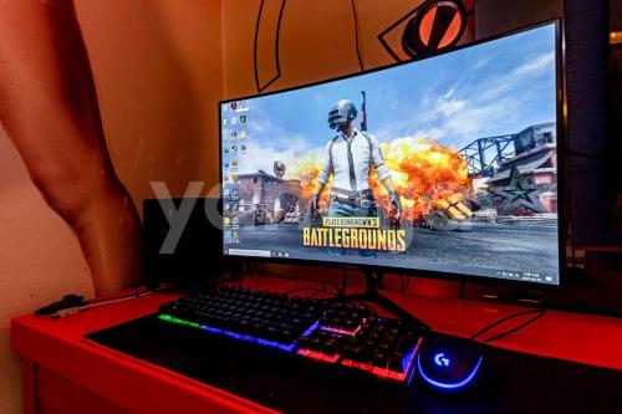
For this photo, is the curved computer monitor at x=407, y=165 or the computer mouse at x=449, y=362 closer to the camera?
computer mouse
I need to know: is the gaming keyboard at x=305, y=328 nearer the camera than the monitor stand at x=377, y=296 is? Return a boolean.
true
Is distance camera to the surface at x=168, y=264 smaller than 200 cm? Return a boolean.
true
